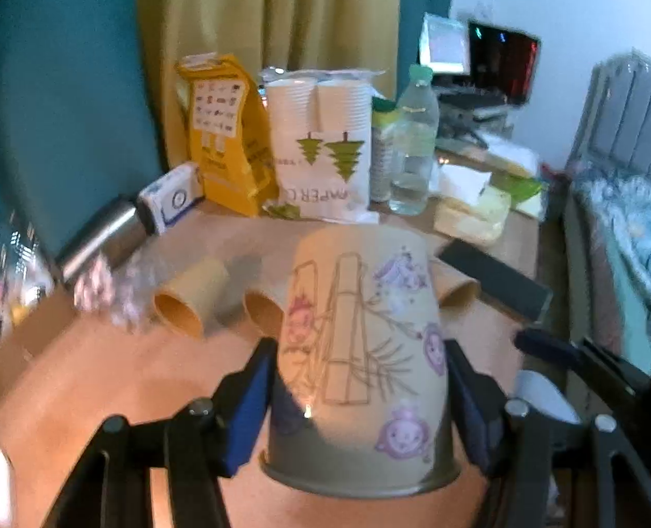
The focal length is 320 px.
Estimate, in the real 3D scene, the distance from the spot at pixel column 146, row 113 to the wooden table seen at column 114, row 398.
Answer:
40.9 centimeters
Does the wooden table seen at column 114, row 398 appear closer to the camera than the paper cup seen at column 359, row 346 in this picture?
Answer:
No
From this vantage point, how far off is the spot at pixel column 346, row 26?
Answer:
63.3 centimeters
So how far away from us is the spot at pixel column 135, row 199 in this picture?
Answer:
42.1 centimeters
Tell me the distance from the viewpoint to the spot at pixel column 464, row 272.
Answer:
39.0 centimeters
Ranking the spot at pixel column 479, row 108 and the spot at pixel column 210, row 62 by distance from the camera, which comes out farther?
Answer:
The spot at pixel column 479, row 108
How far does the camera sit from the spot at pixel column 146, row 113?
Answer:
40.6 centimeters
